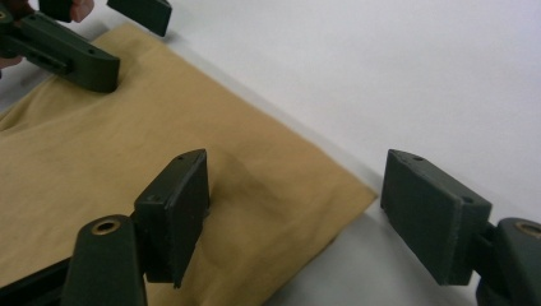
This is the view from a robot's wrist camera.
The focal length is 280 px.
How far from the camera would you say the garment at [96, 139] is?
5.7 inches or so.
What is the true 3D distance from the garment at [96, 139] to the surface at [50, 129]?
roughly 1.4 inches
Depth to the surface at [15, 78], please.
About 9.1 inches from the camera.
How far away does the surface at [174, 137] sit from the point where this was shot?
About 5.1 inches.
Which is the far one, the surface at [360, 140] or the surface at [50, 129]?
That's the surface at [50, 129].
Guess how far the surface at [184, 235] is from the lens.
2.9 inches from the camera.
